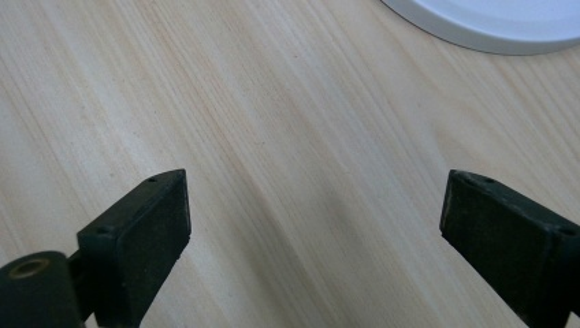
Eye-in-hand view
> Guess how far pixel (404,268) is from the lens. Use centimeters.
13.9 cm
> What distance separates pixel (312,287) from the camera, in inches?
5.3 in
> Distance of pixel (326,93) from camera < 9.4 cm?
no
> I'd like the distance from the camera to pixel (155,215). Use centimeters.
7.4 cm
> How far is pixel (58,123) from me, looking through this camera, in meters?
0.136 m
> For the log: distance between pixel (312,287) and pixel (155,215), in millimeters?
87 mm
